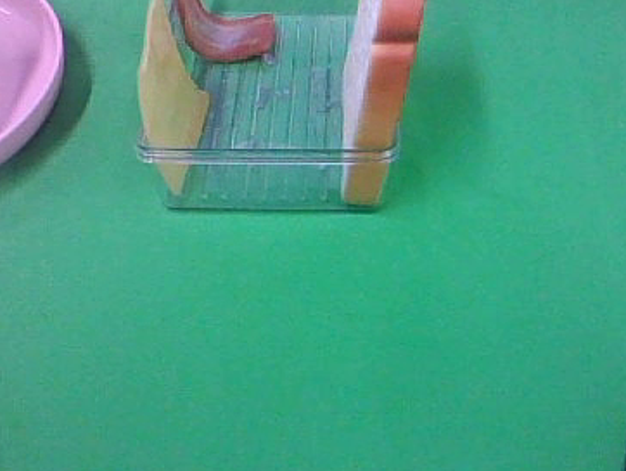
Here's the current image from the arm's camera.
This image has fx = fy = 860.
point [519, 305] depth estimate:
41.7 cm
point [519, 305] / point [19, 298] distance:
24.6 cm
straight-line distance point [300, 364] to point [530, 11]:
29.4 cm
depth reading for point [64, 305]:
43.0 cm
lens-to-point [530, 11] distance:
55.7 cm
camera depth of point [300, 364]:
40.3 cm
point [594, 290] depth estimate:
42.0 cm
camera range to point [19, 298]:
43.4 cm
